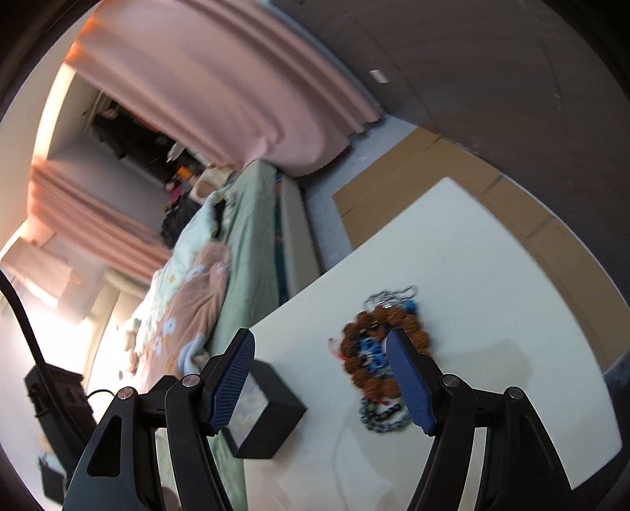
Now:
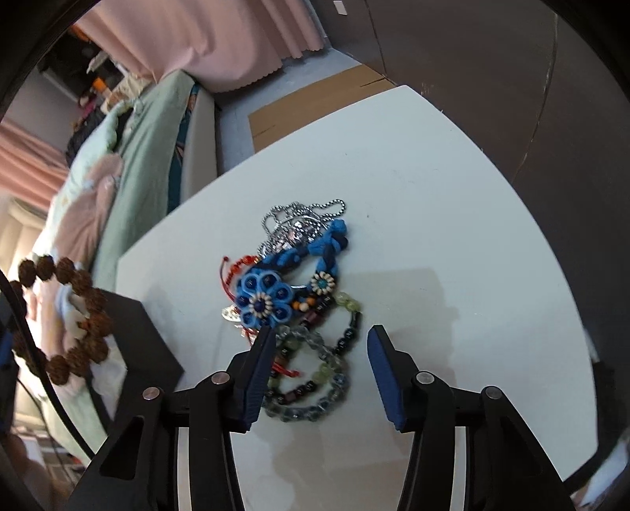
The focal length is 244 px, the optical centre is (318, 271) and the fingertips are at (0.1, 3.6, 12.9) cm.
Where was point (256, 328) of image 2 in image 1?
[362, 374]
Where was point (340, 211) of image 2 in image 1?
[413, 293]
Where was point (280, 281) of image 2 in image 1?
[377, 343]
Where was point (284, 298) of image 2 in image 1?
[380, 353]
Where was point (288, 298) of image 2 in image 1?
[382, 352]
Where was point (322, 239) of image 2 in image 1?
[402, 315]
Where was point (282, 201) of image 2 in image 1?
[375, 290]
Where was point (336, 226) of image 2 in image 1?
[408, 305]
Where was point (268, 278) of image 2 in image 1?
[369, 342]
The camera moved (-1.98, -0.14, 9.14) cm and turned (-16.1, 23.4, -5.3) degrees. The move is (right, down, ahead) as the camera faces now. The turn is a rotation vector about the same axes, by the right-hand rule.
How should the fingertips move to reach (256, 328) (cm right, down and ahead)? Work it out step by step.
In image 1: (362, 374)
Lens distortion: too large to triangulate
Depth ≈ 14.9 cm
Right of the camera ≈ -4.0 cm
Down from the camera ≈ 3.7 cm
Offset = (right, down, depth) - fingertips = (-4.0, 3.7, 14.9) - (0.1, 3.6, 12.9) = (-4.1, 0.1, 2.0) cm
Would the fingertips close on that exact spot? no
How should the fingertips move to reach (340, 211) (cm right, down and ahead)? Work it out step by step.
In image 1: (413, 293)
Lens distortion: too large to triangulate
Depth ≈ 16.5 cm
Right of the camera = (x - centre x) · depth / focal length = (340 - 318) · 16.5 / 244 = 1.5 cm
Down from the camera = (y - centre y) · depth / focal length = (211 - 271) · 16.5 / 244 = -4.1 cm
Offset = (right, down, depth) - fingertips = (1.5, -4.1, 16.5) - (0.1, 3.6, 12.9) = (1.4, -7.7, 3.6) cm
Would the fingertips close on that exact spot? no
